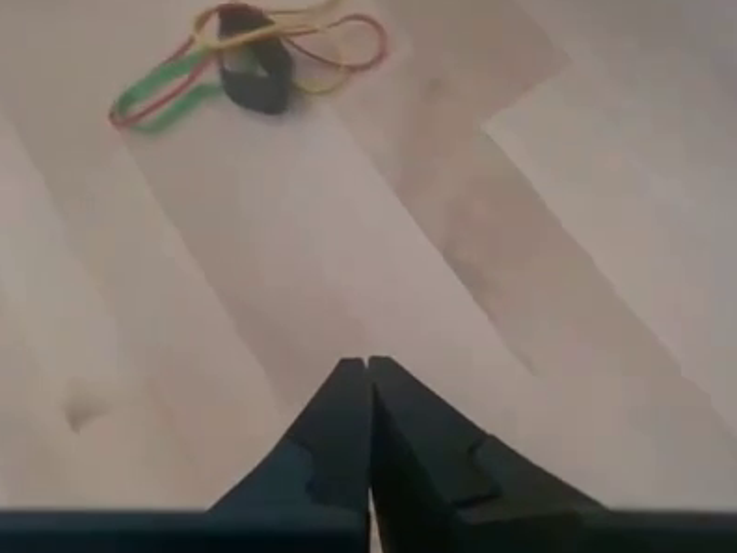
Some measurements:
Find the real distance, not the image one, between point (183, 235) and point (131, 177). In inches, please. 1.7 inches.
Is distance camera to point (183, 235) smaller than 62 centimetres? Yep.
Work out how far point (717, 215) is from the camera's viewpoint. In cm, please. 26.0 centimetres.
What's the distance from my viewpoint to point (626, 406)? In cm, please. 25.0 centimetres.
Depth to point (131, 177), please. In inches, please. 11.4 inches.
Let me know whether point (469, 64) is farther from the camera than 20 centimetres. Yep.
